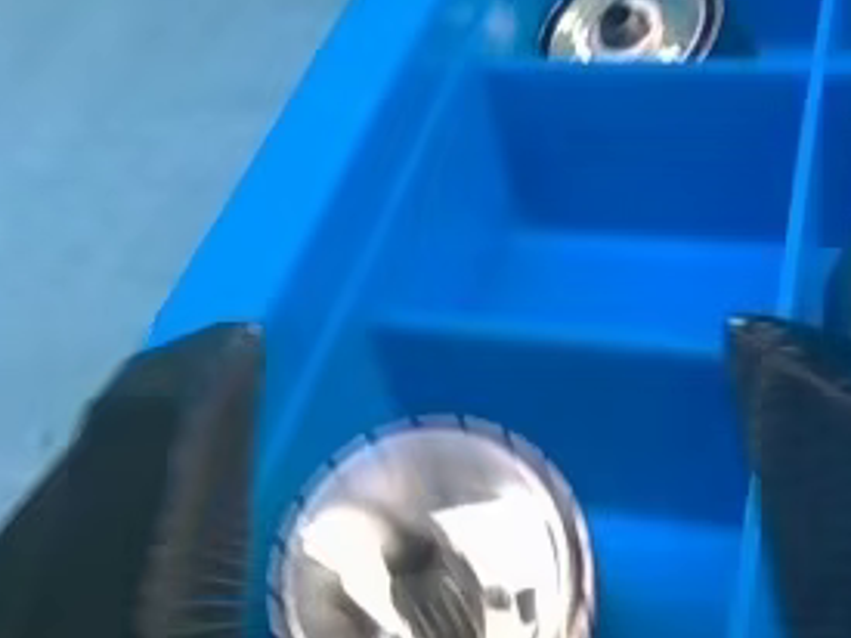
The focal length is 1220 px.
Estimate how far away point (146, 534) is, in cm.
7.2
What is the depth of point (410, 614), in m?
0.134
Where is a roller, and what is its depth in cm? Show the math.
Position in the image: (428, 593)
Opposite edges: (277, 554), (591, 624)
Apparent size = √((591 − 277)² + (624 − 554)²) = 322 px
Physical size ≈ 3.5 cm
Distance = focal length × physical size ÷ apparent size = 1220 × 3.5 ÷ 322 = 13.3 cm
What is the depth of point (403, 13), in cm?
18.5
